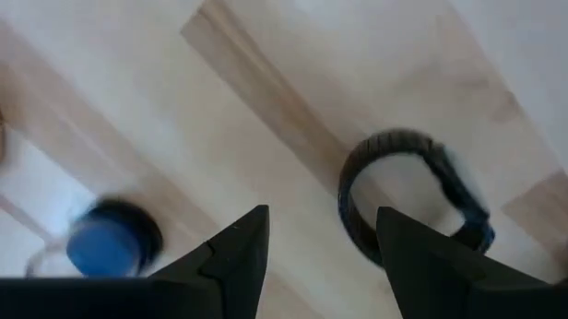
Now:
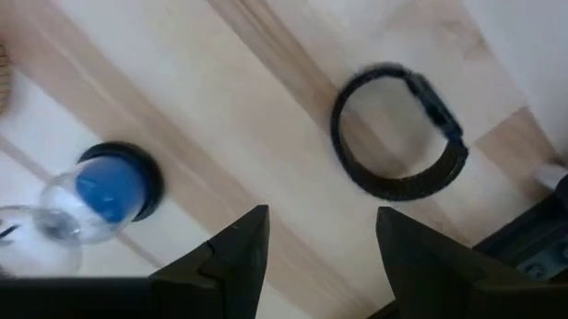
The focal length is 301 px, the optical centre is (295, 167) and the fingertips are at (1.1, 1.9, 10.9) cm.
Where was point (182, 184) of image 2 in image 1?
[179, 243]
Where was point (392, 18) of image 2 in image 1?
[409, 79]
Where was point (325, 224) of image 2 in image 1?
[328, 289]
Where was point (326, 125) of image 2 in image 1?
[334, 189]
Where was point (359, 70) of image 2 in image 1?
[372, 135]
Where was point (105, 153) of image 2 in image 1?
[102, 214]
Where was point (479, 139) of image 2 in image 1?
[507, 204]
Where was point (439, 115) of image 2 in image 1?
[457, 196]
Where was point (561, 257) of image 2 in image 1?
out of view
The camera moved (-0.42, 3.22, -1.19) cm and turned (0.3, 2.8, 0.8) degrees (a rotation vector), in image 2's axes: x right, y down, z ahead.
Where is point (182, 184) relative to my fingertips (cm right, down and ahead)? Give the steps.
Same point in image 1: (179, 243)
Lens distortion: small
Corrected for the turn = (179, 243) rotated by (-0.3, -2.8, -0.8) degrees = (163, 248)
Shift in y = 248 - 184 = 64 px
Pixels from centre = 248 - 167 = 81 px
Depth = (focal length * move down - pixels from centre * move ahead) / shift = (301 * 3.22 - 81 * (-1.19)) / 64 = (969.22 - (-96.39)) / 64 = 1065.61 / 64 = 16.7 cm
Right of the camera = (x - centre x) * depth / focal length = (182 - 295) * 16.7 / 301 = -6.3 cm
Down from the camera = (y - centre y) * depth / focal length = (184 - 167) * 16.7 / 301 = 0.9 cm
From the fingertips = (right, down, depth) - fingertips = (-6.3, 0.9, 16.7) - (1.1, 1.9, 10.9) = (-7.4, -1.0, 5.8) cm
Between the fingers? no
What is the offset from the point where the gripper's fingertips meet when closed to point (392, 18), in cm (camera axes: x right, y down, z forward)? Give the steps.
Same point in image 1: (409, 79)
Lens distortion: small
Corrected for the turn = (409, 79) rotated by (-0.3, -2.8, -0.8) degrees = (391, 81)
Shift in y = 81 - 18 = 63 px
Pixels from centre = 81 - 167 = -86 px
Depth = (focal length * move down - pixels from centre * move ahead) / shift = (301 * 3.22 - (-86) * (-1.19)) / 63 = (969.22 - 102.34) / 63 = 866.88 / 63 = 13.8 cm
Right of the camera = (x - centre x) * depth / focal length = (392 - 295) * 13.8 / 301 = 4.4 cm
Down from the camera = (y - centre y) * depth / focal length = (18 - 167) * 13.8 / 301 = -6.8 cm
From the fingertips = (right, down, depth) - fingertips = (4.4, -6.8, 13.8) - (1.1, 1.9, 10.9) = (3.3, -8.7, 2.9) cm
Between the fingers? no
